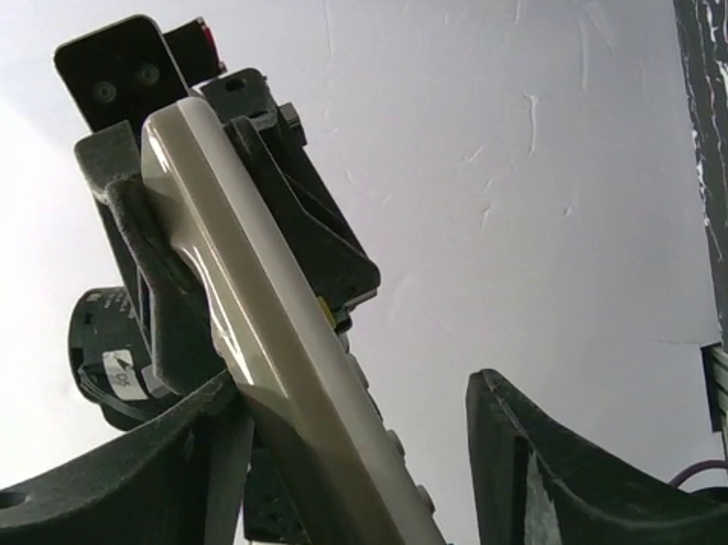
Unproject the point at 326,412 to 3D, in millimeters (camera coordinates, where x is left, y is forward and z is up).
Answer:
(6, 111, -24)

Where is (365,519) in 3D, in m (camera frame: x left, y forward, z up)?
(0.000, 0.103, -0.039)

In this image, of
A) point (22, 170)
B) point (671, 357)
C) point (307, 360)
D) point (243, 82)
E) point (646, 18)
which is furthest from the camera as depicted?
point (22, 170)

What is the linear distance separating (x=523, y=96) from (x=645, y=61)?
0.392ft

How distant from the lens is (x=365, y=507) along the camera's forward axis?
104 millimetres

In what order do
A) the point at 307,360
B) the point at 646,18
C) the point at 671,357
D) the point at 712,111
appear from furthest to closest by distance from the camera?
the point at 671,357, the point at 646,18, the point at 712,111, the point at 307,360

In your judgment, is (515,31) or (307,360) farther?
(515,31)

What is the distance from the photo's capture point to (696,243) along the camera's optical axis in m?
0.649

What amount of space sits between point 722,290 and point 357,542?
0.614 m

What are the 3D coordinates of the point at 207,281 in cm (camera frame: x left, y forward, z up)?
(3.1, 13.3, -0.2)

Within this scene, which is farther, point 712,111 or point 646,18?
point 646,18

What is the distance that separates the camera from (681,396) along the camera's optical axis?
2.219ft

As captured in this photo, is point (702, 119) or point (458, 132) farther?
point (458, 132)

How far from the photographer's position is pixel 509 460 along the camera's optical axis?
4.02 inches

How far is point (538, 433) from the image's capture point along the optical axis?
0.323ft

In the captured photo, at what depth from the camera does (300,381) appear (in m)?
0.114

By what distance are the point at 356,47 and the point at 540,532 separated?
2.125 feet

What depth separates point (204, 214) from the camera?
0.131 m

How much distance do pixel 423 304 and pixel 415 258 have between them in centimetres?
5.0

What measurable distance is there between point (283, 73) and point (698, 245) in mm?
456

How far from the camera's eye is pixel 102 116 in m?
0.264

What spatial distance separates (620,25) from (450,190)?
22.6 cm

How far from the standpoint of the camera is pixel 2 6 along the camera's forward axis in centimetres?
72.5
